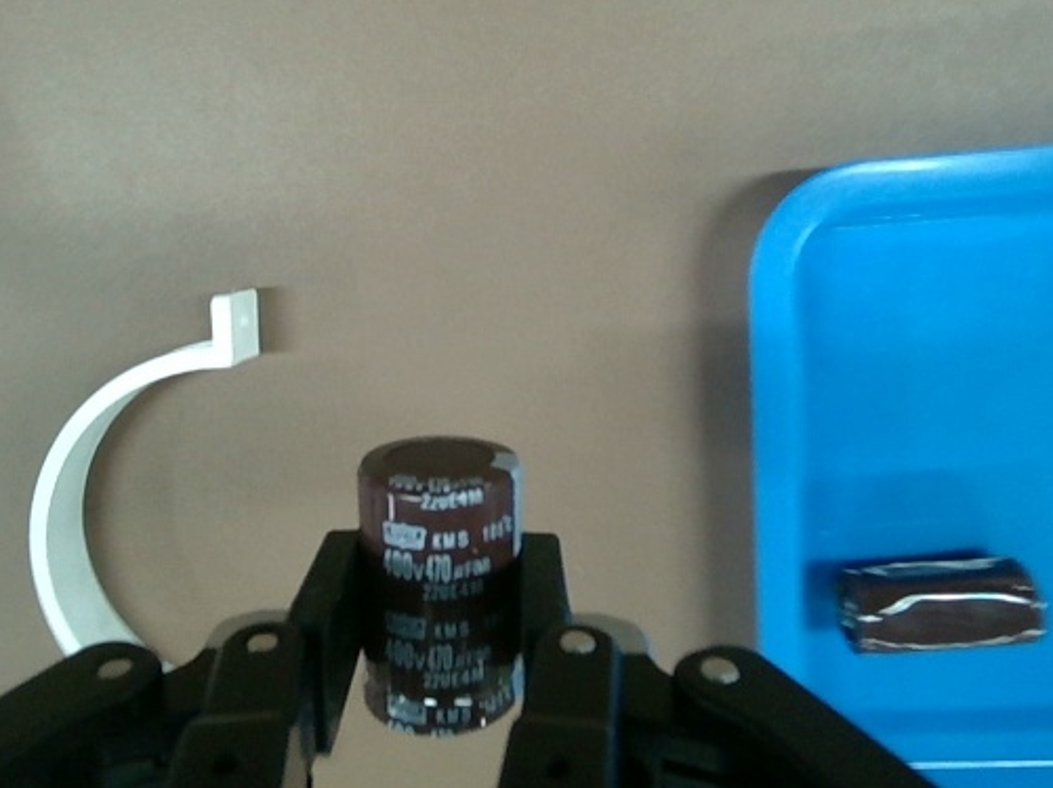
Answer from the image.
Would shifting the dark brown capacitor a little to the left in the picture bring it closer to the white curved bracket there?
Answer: Yes.
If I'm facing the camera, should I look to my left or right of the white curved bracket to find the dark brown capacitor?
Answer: Left.
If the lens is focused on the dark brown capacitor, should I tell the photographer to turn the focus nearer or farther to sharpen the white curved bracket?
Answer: Farther.
